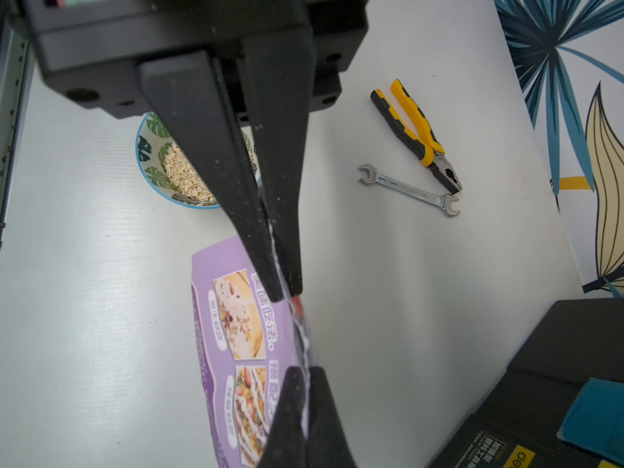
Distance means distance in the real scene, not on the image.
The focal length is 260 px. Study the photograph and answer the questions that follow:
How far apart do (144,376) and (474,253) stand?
0.41 metres

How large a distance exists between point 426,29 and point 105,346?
0.61 m

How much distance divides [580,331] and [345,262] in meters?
0.27

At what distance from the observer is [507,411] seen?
28.3cm

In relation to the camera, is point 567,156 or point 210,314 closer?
point 210,314

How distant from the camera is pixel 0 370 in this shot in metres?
0.22

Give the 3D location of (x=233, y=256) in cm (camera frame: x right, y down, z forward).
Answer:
(-4.1, 1.1, 13.6)

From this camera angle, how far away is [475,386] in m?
0.32

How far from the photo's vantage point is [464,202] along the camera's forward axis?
1.250 feet

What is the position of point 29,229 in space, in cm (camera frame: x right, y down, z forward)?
(-28.1, -0.4, 25.1)

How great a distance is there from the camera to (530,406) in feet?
0.89

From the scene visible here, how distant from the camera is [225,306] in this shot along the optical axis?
0.14m

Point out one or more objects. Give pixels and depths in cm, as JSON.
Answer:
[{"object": "steel wrench", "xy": [408, 190], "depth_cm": 35.9}, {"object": "bowl", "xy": [150, 162], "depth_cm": 24.9}]

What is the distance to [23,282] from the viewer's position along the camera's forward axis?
24.1 cm

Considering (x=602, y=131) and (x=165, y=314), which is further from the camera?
(x=602, y=131)

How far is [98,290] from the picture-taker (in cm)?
25.4

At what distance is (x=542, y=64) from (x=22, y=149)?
72.8cm

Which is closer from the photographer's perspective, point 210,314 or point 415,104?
point 210,314
